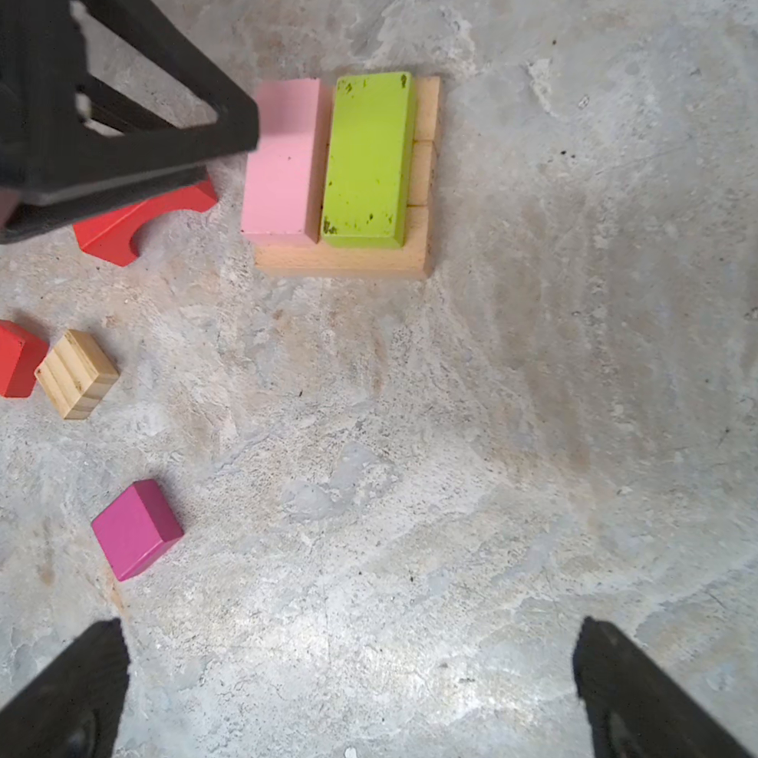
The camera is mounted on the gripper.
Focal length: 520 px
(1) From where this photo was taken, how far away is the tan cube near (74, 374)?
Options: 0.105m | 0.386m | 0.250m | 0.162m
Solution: 0.250m
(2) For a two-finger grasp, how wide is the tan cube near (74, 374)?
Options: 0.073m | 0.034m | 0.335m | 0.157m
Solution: 0.034m
